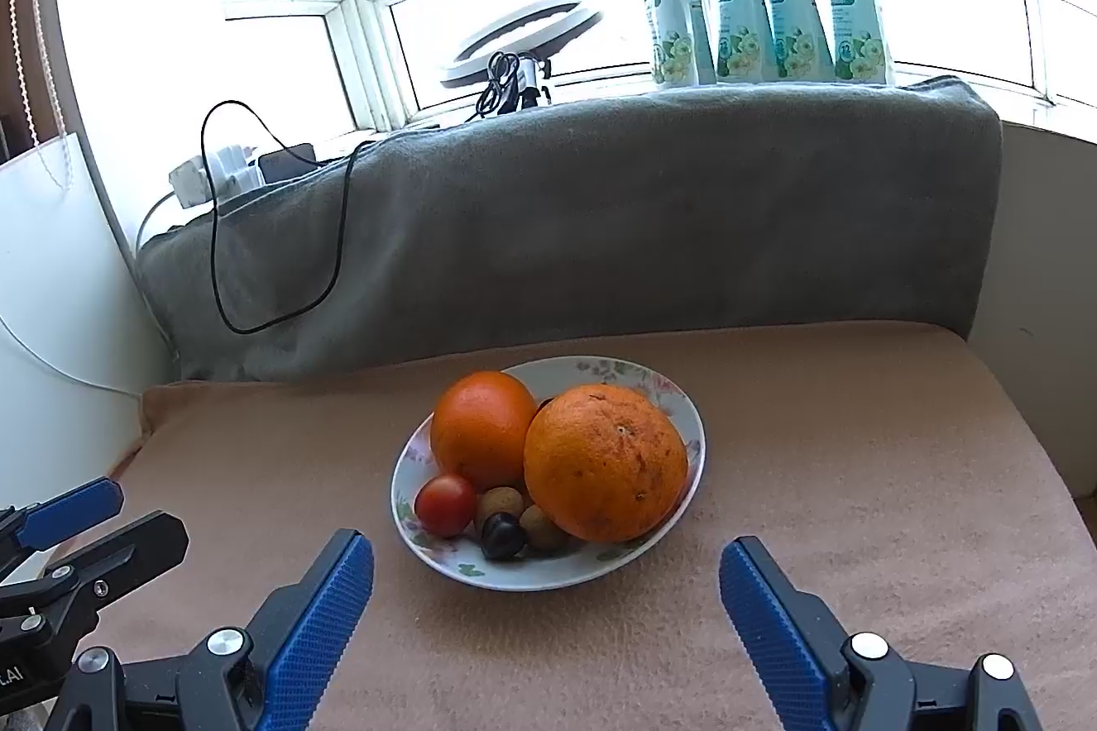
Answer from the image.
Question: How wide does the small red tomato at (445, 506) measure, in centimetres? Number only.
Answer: 3.2

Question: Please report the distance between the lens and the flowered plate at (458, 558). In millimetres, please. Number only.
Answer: 241

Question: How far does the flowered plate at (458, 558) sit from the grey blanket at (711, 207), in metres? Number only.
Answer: 0.264

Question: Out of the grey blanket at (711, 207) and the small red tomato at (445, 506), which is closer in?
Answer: small red tomato

